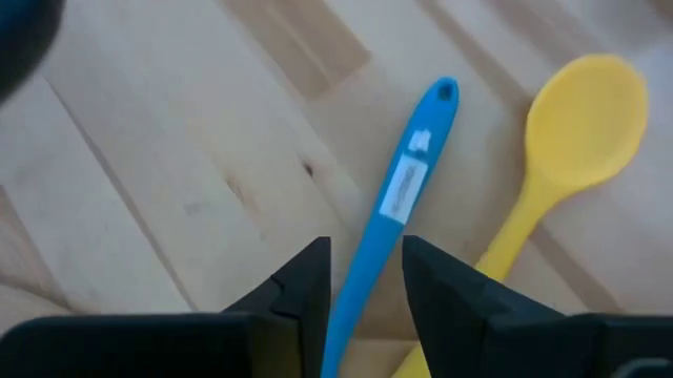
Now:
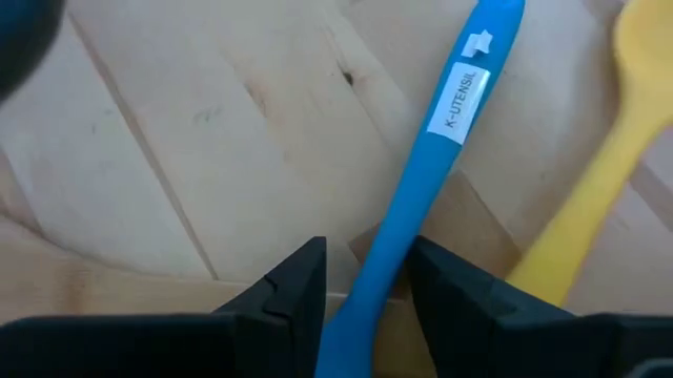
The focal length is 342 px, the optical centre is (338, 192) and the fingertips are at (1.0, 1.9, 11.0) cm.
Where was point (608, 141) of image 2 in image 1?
[516, 207]
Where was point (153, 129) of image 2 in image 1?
[151, 216]
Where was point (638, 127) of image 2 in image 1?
[538, 200]
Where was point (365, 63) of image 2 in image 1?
[322, 158]
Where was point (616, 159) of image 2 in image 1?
[522, 221]
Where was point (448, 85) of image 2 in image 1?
[395, 176]
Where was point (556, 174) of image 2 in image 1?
[476, 239]
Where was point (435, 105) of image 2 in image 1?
[385, 193]
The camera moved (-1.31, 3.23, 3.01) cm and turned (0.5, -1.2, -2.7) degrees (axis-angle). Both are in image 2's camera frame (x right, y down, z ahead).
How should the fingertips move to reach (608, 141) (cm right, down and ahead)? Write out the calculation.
Match in image 1: (516, 207)
Lens distortion: small
Without the rotation = (516, 207) rotated by (-0.5, 1.2, 2.7) degrees = (524, 219)
Parallax in x = 524 - 608 = -84 px
Pixels from centre = 524 - 338 = 186 px
Depth = (focal length * move right - pixels from centre * move ahead) / parallax = (342 * (-1.31) - 186 * 3.01) / (-84) = (-448.02 - 559.86) / (-84) = -1007.88 / (-84) = 12.0 cm
Right of the camera = (x - centre x) * depth / focal length = (608 - 338) * 12.0 / 342 = 9.5 cm
Down from the camera = (y - centre y) * depth / focal length = (141 - 192) * 12.0 / 342 = -1.8 cm
From the fingertips = (right, down, depth) - fingertips = (9.5, -1.8, 12.0) - (1.0, 1.9, 11.0) = (8.5, -3.7, 1.0) cm
Between the fingers? no
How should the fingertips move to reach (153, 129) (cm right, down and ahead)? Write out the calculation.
Match in image 1: (151, 216)
Lens distortion: small
Without the rotation = (151, 216) rotated by (-0.5, 1.2, 2.7) degrees = (159, 210)
Parallax in y = 210 - 129 = 81 px
Pixels from centre = 210 - 192 = 18 px
Depth = (focal length * move down - pixels from centre * move ahead) / parallax = (342 * 3.23 - 18 * 3.01) / 81 = (1104.66 - 54.18) / 81 = 1050.48 / 81 = 13.0 cm
Right of the camera = (x - centre x) * depth / focal length = (153 - 338) * 13.0 / 342 = -7.0 cm
Down from the camera = (y - centre y) * depth / focal length = (129 - 192) * 13.0 / 342 = -2.4 cm
From the fingertips = (right, down, depth) - fingertips = (-7.0, -2.4, 13.0) - (1.0, 1.9, 11.0) = (-8.0, -4.3, 2.0) cm
Between the fingers? no
